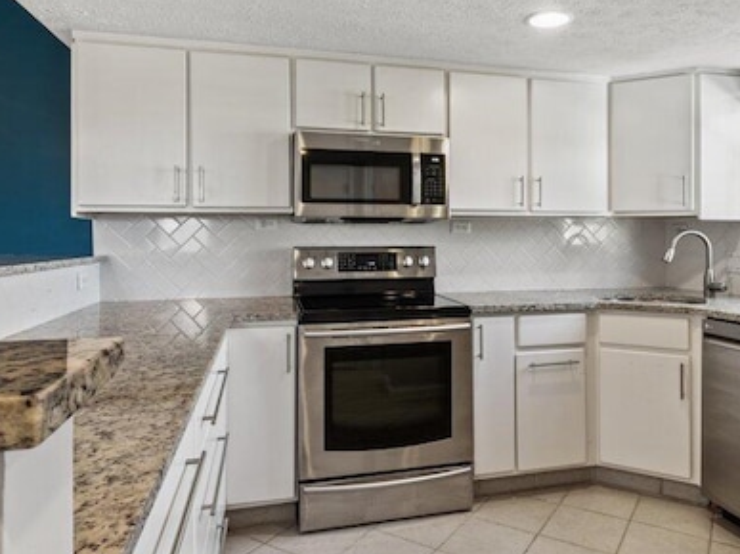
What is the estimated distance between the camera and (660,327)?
2641 mm

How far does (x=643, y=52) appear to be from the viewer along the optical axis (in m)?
2.63

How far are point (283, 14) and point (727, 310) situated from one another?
2.28m

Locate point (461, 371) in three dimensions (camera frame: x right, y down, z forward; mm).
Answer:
(430, 429, 2648)

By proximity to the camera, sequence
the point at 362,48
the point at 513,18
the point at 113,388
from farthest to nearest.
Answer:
the point at 362,48 → the point at 513,18 → the point at 113,388

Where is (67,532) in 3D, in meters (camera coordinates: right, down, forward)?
(-0.23, 0.20, 0.49)

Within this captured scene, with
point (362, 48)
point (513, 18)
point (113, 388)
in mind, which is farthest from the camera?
point (362, 48)

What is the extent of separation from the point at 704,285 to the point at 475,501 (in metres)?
1.67

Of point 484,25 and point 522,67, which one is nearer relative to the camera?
point 484,25

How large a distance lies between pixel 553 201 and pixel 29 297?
8.04ft

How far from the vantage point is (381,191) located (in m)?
2.80

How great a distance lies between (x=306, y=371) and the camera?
8.31 ft

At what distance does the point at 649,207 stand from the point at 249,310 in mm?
2167

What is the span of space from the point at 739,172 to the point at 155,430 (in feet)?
10.3

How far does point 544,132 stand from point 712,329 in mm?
1315

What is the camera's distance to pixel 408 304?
281cm

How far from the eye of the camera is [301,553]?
2409 millimetres

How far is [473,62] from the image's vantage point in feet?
9.48

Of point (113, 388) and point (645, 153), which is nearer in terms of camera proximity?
point (113, 388)

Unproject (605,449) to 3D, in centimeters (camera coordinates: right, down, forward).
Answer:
(118, 85, 283)

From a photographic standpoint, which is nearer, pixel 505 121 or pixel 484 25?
pixel 484 25

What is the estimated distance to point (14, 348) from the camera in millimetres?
516

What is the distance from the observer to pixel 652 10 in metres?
2.13
